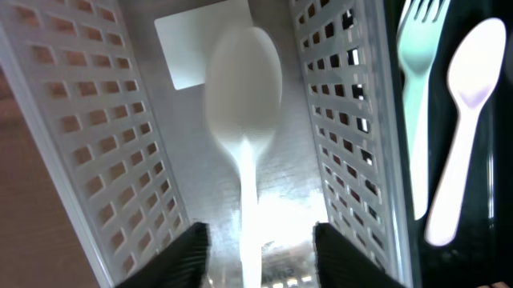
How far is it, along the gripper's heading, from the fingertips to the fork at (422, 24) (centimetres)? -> Approx. 10.4 cm.
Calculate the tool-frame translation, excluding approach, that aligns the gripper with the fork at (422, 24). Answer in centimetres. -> Shift 10.2 cm right and 6.9 cm up.
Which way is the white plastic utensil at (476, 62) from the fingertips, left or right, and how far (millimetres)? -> Should be 142 mm right.
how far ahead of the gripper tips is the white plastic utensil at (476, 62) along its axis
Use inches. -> 4.0 in or so.
